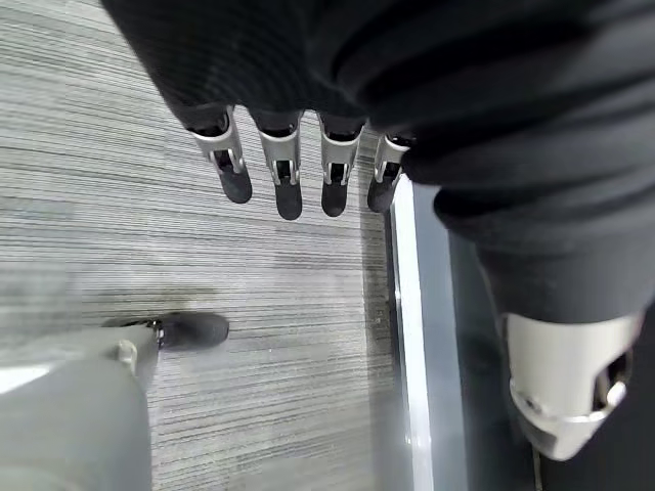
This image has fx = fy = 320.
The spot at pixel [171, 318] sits 19.9 inches from the camera.
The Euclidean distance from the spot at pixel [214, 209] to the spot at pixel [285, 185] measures 16.3 inches.
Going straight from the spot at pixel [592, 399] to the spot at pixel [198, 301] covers 20.9 inches.
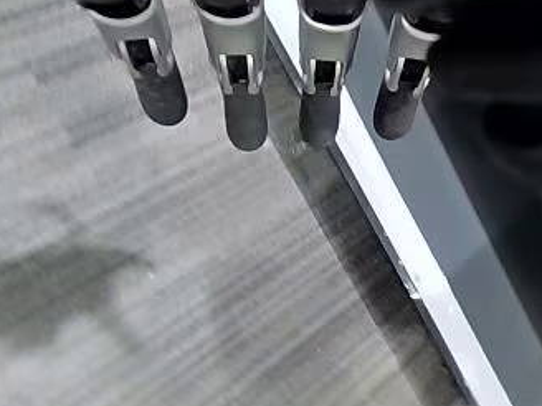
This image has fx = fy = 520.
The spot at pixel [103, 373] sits 20.8 inches from the camera.
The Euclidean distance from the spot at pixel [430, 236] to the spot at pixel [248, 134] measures 13.4 inches.
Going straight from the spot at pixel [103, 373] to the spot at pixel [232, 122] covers 16.9 inches.
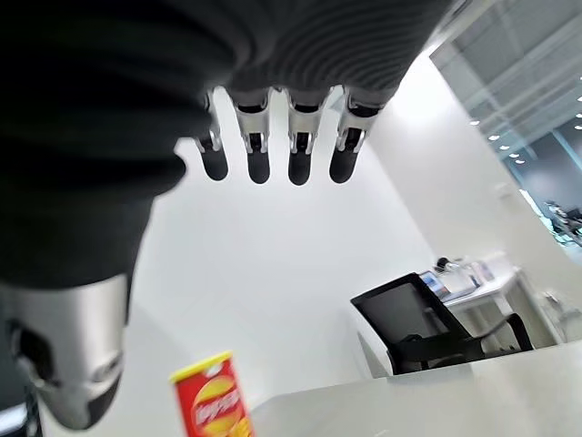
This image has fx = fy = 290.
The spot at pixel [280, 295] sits 45.1 inches from the camera.
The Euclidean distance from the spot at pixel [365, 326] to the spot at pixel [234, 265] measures 28.5 inches.
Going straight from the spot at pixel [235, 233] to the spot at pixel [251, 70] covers 42.6 inches.
